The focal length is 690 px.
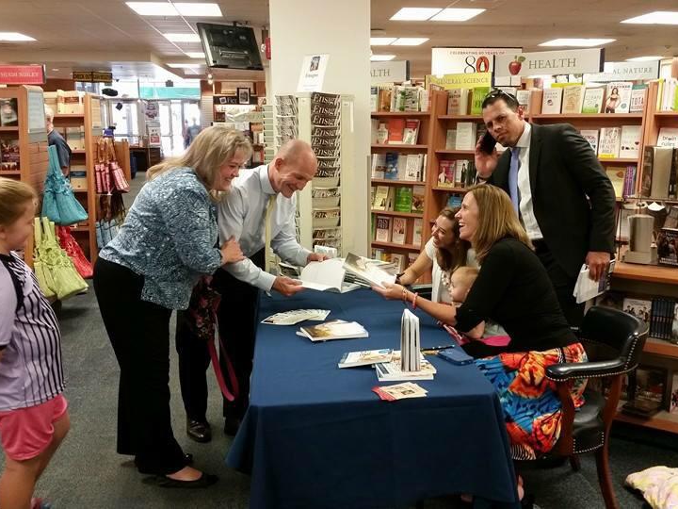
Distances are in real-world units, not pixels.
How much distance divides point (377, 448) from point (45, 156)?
4.86m

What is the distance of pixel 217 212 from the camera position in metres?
3.02

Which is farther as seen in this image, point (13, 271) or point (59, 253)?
point (59, 253)

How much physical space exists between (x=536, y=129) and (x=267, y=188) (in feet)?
4.44

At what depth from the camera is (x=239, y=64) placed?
32.8 feet

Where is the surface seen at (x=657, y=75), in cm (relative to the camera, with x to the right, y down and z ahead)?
(351, -197, 749)

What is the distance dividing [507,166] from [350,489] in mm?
2112

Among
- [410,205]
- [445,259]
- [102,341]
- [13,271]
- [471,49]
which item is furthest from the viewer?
[471,49]

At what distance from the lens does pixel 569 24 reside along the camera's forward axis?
10.9 meters

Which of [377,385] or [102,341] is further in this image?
[102,341]

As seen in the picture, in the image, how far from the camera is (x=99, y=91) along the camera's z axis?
2378 cm

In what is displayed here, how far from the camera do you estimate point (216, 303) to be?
3.09 metres

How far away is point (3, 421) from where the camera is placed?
94.3 inches

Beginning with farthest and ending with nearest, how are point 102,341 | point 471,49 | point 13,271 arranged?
point 471,49 > point 102,341 > point 13,271

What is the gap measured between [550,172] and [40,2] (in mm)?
8398

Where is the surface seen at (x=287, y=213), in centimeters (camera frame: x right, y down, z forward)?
(-25, -20, 344)

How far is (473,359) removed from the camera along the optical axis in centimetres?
229

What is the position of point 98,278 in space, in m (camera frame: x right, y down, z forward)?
(-0.92, 0.09, 2.69)

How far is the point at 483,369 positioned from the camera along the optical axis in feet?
8.35

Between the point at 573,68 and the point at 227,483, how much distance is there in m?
5.19

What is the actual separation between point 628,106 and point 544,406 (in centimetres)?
386

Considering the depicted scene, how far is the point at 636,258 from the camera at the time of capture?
138 inches

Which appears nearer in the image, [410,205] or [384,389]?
[384,389]
